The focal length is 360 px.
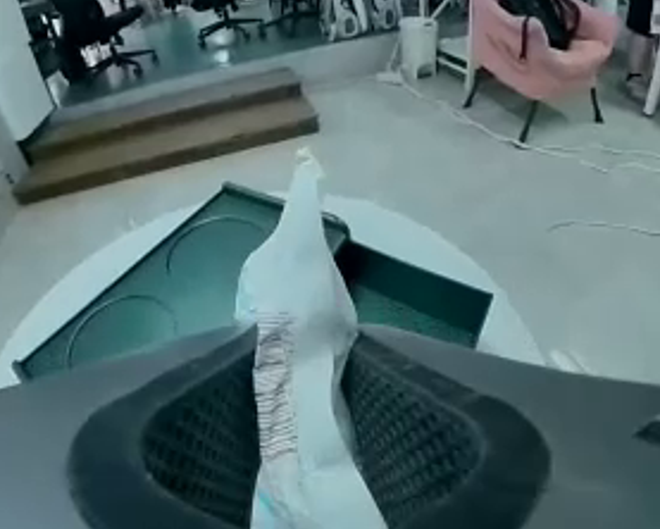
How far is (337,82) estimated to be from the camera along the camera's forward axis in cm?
373.7

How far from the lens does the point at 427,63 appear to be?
354.3cm

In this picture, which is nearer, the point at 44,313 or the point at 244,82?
the point at 44,313

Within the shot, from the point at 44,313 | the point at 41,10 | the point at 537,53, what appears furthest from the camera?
the point at 41,10

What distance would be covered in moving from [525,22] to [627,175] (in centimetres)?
132.8

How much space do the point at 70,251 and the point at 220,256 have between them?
95.20 inches

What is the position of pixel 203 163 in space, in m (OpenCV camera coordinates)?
(-1.076, -0.824, 2.853)

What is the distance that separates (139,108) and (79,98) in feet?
3.418

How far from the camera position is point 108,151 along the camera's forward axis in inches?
111.49

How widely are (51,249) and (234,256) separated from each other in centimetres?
257.7

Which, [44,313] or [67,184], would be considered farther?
[67,184]

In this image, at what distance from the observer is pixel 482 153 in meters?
2.563

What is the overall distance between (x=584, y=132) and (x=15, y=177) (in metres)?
5.030

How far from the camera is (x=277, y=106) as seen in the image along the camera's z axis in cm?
316.6

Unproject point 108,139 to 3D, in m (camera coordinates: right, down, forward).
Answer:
(-2.140, -1.092, 2.933)

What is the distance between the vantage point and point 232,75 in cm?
342.7

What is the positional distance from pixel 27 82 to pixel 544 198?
15.229ft

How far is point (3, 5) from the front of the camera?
78.34 inches

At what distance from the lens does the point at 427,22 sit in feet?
10.487

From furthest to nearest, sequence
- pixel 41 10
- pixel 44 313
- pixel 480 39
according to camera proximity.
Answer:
pixel 41 10, pixel 480 39, pixel 44 313

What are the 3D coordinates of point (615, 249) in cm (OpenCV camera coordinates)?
(161.8, 1.4, 183.0)

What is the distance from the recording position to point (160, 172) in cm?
280.1
